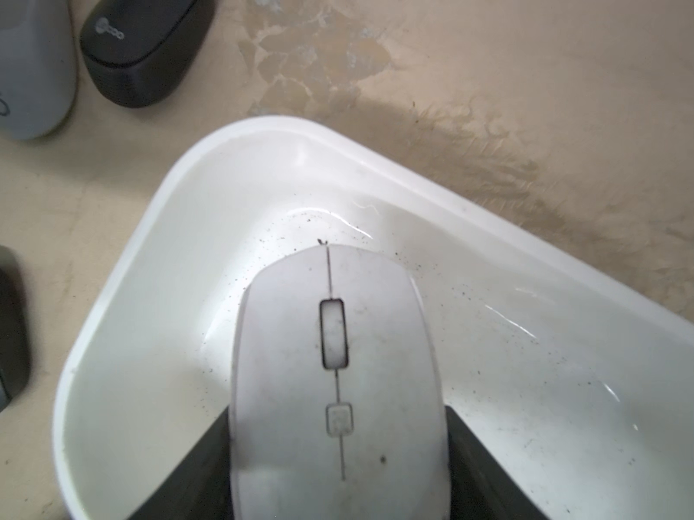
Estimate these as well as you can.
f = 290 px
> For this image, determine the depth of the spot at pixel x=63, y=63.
The camera sees the spot at pixel x=63, y=63 at a depth of 0.194 meters.
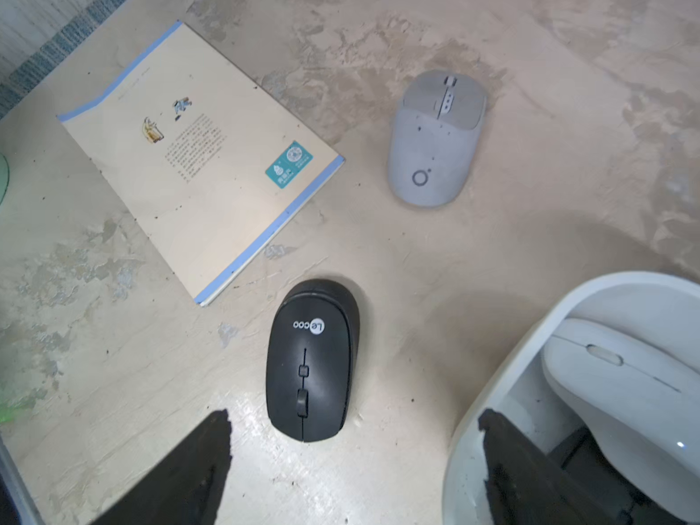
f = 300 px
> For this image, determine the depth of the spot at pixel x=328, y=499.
The camera sees the spot at pixel x=328, y=499 at a depth of 0.197 meters.
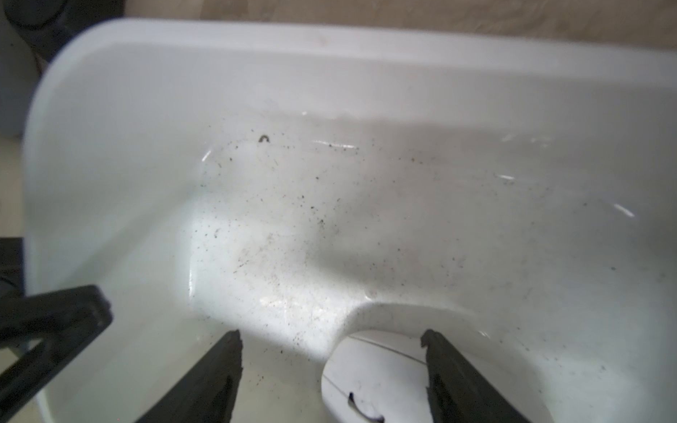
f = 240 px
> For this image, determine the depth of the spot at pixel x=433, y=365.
The camera sees the spot at pixel x=433, y=365 at a depth of 0.090 meters.
